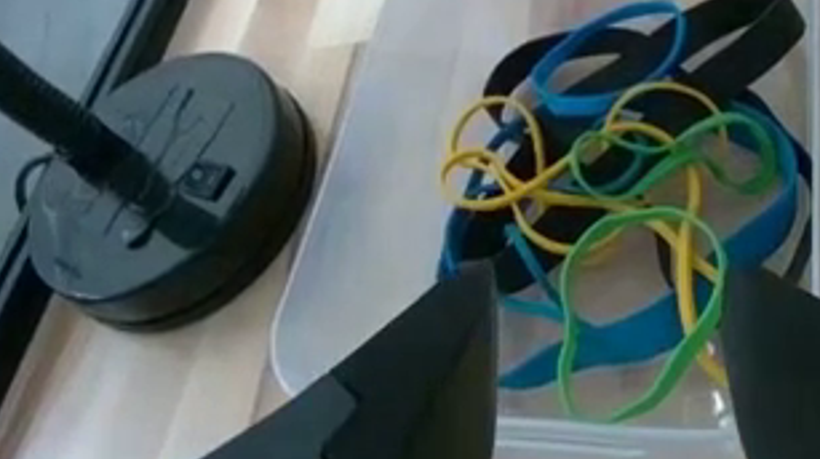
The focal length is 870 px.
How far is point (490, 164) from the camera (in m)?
0.291
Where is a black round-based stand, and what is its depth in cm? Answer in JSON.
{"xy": [148, 262], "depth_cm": 33.5}
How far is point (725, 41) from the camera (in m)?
0.321
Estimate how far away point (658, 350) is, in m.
0.248
